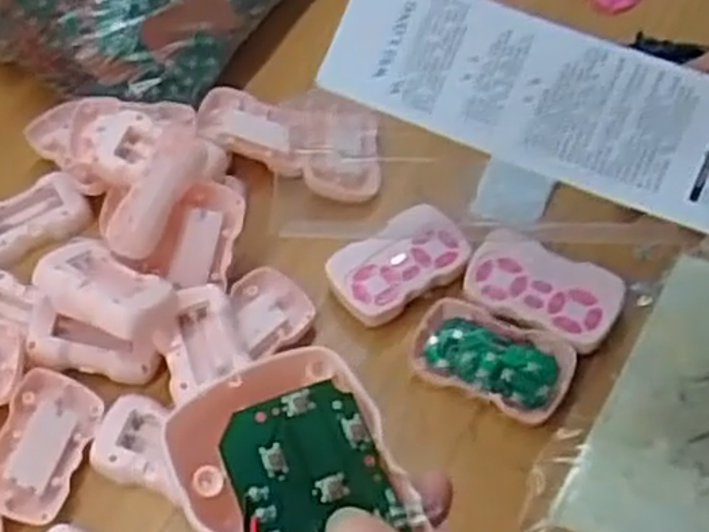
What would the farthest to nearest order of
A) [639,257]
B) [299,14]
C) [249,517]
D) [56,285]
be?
[299,14], [639,257], [56,285], [249,517]

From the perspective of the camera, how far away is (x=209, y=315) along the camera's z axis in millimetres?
591

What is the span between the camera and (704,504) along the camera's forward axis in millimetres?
547

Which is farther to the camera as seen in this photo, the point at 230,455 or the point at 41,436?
the point at 41,436

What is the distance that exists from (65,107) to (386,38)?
0.29 meters

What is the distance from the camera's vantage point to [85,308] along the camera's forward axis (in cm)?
55.3

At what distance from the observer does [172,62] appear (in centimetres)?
67.5

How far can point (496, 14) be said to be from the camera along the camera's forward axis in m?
0.49

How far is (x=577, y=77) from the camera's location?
491 millimetres

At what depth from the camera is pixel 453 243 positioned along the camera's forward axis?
0.63 metres

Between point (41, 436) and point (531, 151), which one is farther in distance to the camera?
point (41, 436)

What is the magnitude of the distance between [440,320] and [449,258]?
4.2cm

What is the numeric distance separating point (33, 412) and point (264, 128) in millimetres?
266

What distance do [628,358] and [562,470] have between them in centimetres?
8.2

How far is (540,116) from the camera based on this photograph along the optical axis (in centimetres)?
49.3

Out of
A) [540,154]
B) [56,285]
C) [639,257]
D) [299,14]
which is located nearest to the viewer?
[540,154]

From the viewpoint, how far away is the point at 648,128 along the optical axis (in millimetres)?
490

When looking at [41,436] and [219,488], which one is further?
[41,436]

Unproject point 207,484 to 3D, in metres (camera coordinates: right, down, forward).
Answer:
(-0.037, 0.054, 0.236)

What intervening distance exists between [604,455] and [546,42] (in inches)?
9.16

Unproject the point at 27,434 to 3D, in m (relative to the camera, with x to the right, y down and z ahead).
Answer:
(-0.198, 0.102, 0.552)

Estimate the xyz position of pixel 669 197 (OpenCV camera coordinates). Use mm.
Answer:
(149, -34, 488)

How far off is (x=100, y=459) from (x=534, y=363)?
26.4cm
